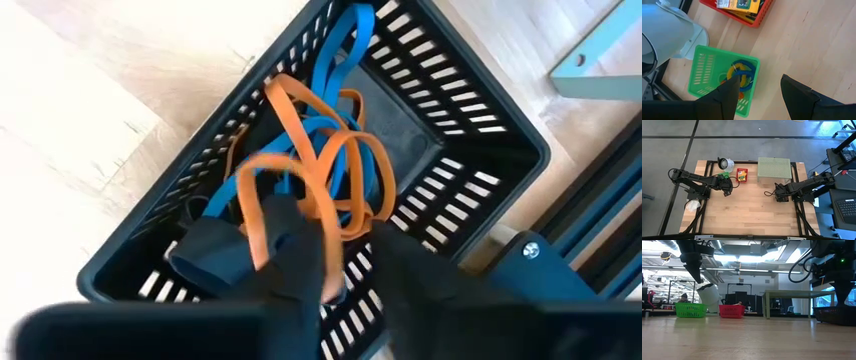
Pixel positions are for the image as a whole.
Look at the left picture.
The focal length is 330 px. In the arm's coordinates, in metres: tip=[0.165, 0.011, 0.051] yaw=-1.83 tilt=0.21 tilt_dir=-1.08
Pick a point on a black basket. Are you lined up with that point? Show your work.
Black basket: pixel (471, 150)
Spot straight below the gripper: (320, 186)
Error right in the image ~ 0.073 m
Error up in the image ~ 0.020 m
Image right, in the arm's axes = (cos(yaw), sin(yaw)) = (cos(-1.83), sin(-1.83)) = (-0.256, -0.967)
Image up, in the arm's axes = (-sin(yaw), cos(yaw)) = (0.967, -0.256)
Move = error right * image right + error up * image up = 0.073 * (-0.256, -0.967) + 0.020 * (0.967, -0.256) = (0.001, -0.076) m
Target = tip + move = (0.165, 0.011) + (0.001, -0.076) = (0.166, -0.065) m
Length of the move = sqrt(0.001**2 + (-0.076)**2) = 0.076 m
Lined up (within 0.02 m)? 0.076 >= 0.02, so no
